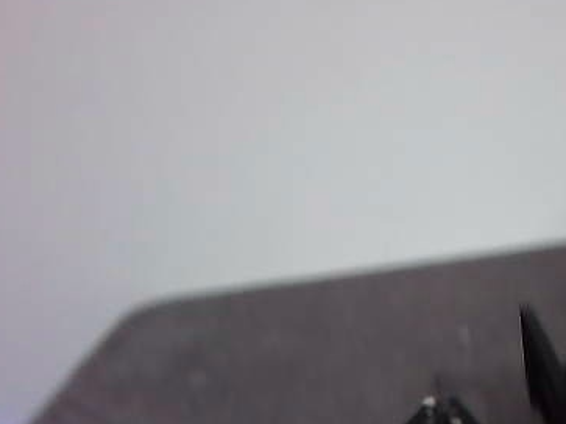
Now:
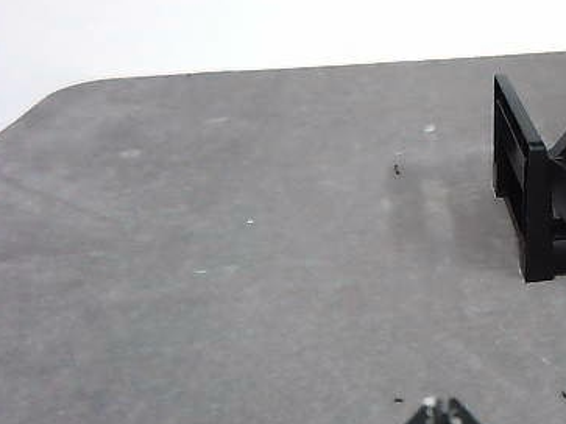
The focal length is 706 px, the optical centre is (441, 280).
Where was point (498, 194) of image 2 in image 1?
[532, 406]
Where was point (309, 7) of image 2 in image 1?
[350, 223]
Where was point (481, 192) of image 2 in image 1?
[515, 404]
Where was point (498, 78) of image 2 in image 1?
[522, 307]
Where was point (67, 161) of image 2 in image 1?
[143, 391]
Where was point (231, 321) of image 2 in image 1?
out of view
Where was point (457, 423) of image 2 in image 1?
on the gripper
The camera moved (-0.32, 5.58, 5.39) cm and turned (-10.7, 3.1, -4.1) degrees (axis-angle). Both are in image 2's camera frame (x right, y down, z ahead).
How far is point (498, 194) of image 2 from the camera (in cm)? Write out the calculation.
Match in image 1: (532, 406)
Lens distortion: small
With the camera's turn undone = (532, 406) rotated by (10.7, -3.1, 4.1) degrees = (488, 277)
Disparity in y = 277 − 194 = 83 px
Pixels from centre = 277 − 280 = -3 px
Depth = (focal length × move down − pixels from centre × move ahead) ÷ disparity = (706 × 5.58 − (-3) × 5.39) ÷ 83 = (3939.48 − (-16.17)) ÷ 83 = 3955.65 ÷ 83 = 47.7 cm
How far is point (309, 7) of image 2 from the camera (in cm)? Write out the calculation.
Match in image 1: (350, 223)
Lens distortion: small
With the camera's turn undone = (350, 223) rotated by (10.7, -3.1, 4.1) degrees = (316, 77)
Disparity in y = 77 − 7 = 70 px
Pixels from centre = 77 − 280 = -203 px
Depth = (focal length × move down − pixels from centre × move ahead) ÷ disparity = (706 × 5.58 − (-203) × 5.39) ÷ 70 = (3939.48 − (-1094.17)) ÷ 70 = 5033.65 ÷ 70 = 71.9 cm
